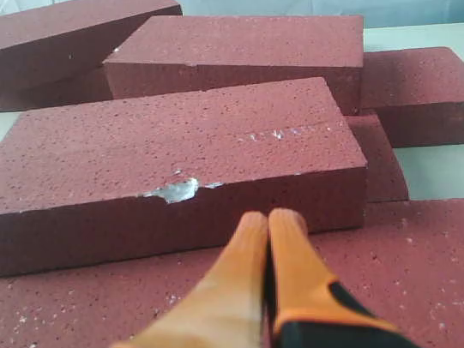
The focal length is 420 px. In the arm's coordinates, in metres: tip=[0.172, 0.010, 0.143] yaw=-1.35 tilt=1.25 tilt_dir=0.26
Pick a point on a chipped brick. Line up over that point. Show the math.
Chipped brick: pixel (171, 169)
Going straight down, the gripper lands at: (284, 347)
Offset right in the picture ≈ -0.064 m
Offset up in the picture ≈ 0.107 m
Picture right, in the arm's axes = (cos(yaw), sin(yaw)) = (cos(-1.35), sin(-1.35)) = (0.219, -0.976)
Picture up, in the arm's axes = (-sin(yaw), cos(yaw)) = (0.976, 0.219)
Move = offset right * picture right + offset up * picture up = -0.064 * (0.219, -0.976) + 0.107 * (0.976, 0.219) = (0.090, 0.086) m
New position = tip + move = (0.172, 0.010) + (0.090, 0.086) = (0.262, 0.096) m
Length of the move = sqrt(0.090^2 + 0.086^2) = 0.124 m
Already lined up (within 0.02 m)? 0.124 >= 0.02, so no
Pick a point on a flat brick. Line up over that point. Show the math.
Flat brick: pixel (462, 268)
Going straight down, the gripper lands at: (284, 347)
Offset right in the picture ≈ 0.101 m
Offset up in the picture ≈ 0.066 m
Picture right, in the arm's axes = (cos(yaw), sin(yaw)) = (cos(-1.35), sin(-1.35)) = (0.219, -0.976)
Picture up, in the arm's axes = (-sin(yaw), cos(yaw)) = (0.976, 0.219)
Move = offset right * picture right + offset up * picture up = 0.101 * (0.219, -0.976) + 0.066 * (0.976, 0.219) = (0.087, -0.084) m
New position = tip + move = (0.172, 0.010) + (0.087, -0.084) = (0.259, -0.074) m
Length of the move = sqrt(0.087^2 + (-0.084)^2) = 0.121 m
Already lined up (within 0.02 m)? 0.121 >= 0.02, so no
